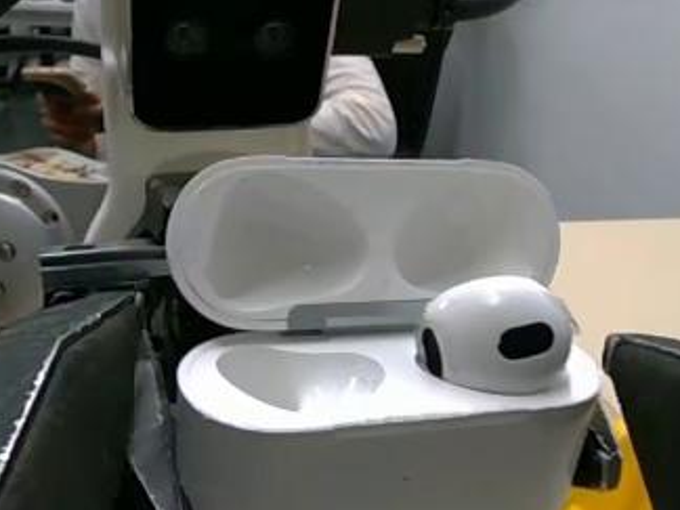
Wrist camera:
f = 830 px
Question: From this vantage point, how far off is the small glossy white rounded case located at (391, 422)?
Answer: ~0.088 metres.

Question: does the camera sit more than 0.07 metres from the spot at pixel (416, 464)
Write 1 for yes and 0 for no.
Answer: 1

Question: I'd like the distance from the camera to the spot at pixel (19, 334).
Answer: ~0.077 metres.

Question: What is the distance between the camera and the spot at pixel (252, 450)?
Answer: ~0.086 metres.

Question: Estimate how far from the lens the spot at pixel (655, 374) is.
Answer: ~0.087 metres.

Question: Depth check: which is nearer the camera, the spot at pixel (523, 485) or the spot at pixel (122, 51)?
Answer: The spot at pixel (523, 485).

